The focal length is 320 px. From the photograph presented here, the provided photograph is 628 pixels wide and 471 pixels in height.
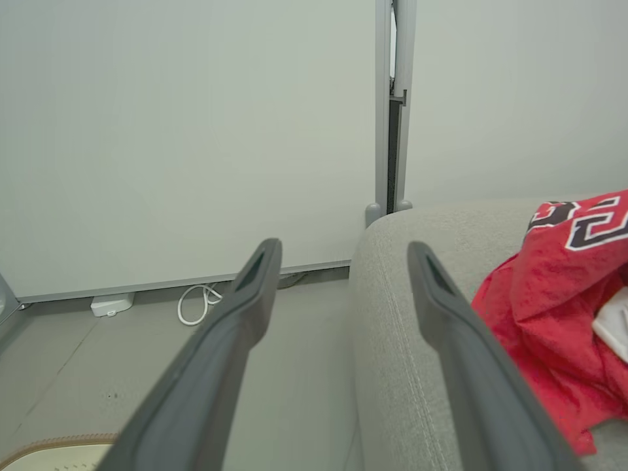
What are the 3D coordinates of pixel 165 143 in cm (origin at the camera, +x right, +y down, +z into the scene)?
(-30.8, -19.1, 69.0)

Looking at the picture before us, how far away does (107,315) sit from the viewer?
0.888 meters

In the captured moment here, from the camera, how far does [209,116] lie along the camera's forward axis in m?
0.666

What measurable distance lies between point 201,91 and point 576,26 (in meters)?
0.780

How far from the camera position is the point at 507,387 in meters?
0.058

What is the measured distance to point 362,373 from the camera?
1.197 feet

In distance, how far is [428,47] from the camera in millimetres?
609

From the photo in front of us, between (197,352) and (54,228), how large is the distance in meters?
0.907

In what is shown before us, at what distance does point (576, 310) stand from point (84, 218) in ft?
2.970

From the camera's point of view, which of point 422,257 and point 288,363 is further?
point 288,363

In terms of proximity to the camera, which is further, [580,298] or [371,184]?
[371,184]

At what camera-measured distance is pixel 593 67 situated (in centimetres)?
62.0

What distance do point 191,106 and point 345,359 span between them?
23.93 inches

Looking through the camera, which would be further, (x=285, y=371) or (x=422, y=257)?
(x=285, y=371)

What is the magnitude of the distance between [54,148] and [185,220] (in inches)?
11.22

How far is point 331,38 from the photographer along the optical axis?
60.3cm

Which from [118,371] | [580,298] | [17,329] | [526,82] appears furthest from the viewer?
[17,329]

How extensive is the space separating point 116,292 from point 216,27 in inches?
27.19

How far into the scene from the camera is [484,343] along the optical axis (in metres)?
0.067

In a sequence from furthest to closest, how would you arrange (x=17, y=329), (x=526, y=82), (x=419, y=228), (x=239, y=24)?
(x=17, y=329), (x=526, y=82), (x=239, y=24), (x=419, y=228)

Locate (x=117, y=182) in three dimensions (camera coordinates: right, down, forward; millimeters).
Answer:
(-425, -116, 727)

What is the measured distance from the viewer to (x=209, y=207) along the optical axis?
30.17 inches

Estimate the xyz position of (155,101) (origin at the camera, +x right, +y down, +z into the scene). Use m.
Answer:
(-0.310, -0.262, 0.649)
